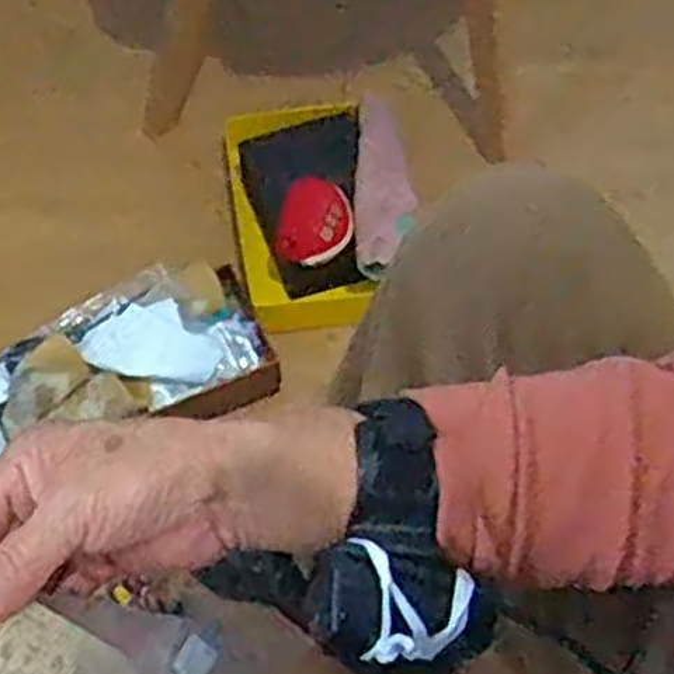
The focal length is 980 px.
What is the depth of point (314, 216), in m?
0.90
